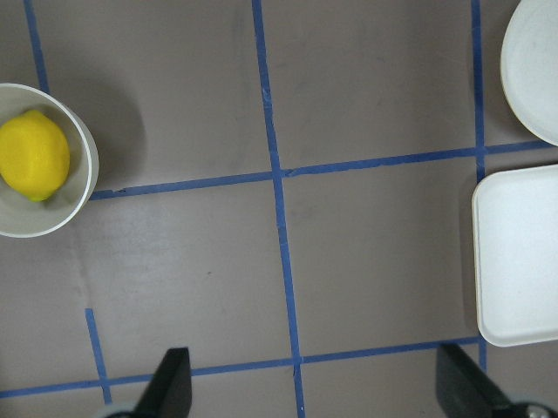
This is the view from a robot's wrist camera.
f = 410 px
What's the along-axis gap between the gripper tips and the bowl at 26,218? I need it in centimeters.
27.7 centimeters.
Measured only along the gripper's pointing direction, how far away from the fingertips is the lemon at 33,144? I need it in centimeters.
25.3 centimeters.
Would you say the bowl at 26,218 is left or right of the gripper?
Left.
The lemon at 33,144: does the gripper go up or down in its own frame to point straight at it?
Up.
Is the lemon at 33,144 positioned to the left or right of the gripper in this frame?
Left.
